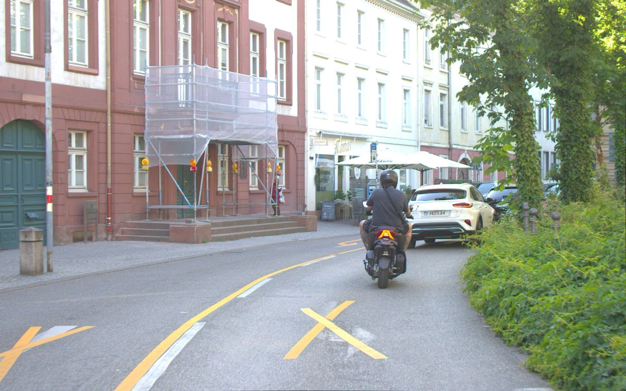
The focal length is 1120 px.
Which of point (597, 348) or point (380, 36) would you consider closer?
point (597, 348)

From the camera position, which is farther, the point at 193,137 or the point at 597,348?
the point at 193,137

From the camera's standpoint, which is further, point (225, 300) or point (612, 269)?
point (225, 300)

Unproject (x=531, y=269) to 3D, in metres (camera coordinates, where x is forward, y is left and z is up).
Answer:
(11.12, -2.20, -0.77)

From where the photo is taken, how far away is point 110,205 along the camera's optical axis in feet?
101

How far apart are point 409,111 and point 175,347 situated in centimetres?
4564

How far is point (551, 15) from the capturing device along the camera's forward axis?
24676 mm

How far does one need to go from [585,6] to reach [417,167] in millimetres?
22603

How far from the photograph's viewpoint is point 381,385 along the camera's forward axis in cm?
817

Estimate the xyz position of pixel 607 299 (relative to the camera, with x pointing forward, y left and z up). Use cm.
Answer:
(801, -213, -77)

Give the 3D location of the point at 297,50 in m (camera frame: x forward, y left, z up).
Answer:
(43.06, 0.53, 5.42)

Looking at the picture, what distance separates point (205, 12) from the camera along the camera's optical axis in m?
35.5

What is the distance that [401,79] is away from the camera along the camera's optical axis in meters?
54.3

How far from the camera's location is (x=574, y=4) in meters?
25.2

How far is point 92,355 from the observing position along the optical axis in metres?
10.1

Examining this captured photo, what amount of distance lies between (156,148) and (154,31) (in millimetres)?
3509

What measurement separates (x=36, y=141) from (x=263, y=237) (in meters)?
7.97

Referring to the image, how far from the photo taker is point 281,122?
3643cm

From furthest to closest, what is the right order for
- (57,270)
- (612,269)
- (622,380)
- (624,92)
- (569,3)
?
(624,92) > (569,3) > (57,270) > (612,269) > (622,380)

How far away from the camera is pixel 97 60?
30643 mm

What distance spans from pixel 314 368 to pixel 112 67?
75.8ft

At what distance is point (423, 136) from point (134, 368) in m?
49.0

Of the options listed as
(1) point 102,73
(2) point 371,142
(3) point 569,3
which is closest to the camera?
(3) point 569,3
